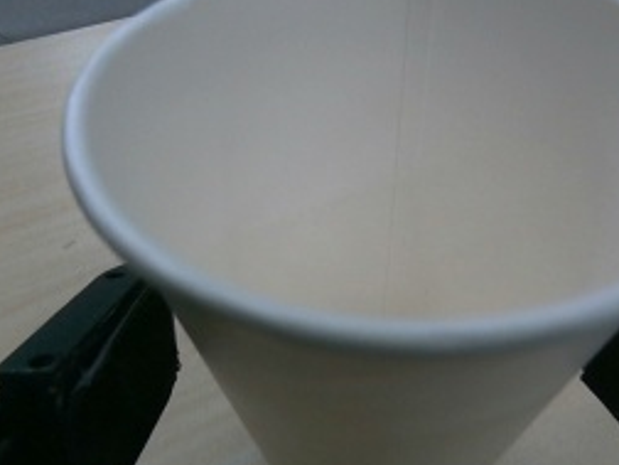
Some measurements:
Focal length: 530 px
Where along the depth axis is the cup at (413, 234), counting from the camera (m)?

Maybe 0.128 m.

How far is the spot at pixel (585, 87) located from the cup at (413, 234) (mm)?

Straight line: 52 mm.

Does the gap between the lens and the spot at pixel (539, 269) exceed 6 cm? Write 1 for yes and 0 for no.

1

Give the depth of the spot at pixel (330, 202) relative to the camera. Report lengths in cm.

Roughly 11.4 cm.

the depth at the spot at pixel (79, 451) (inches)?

About 2.6 in.

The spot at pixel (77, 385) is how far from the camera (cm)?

It's about 6.7 cm away.

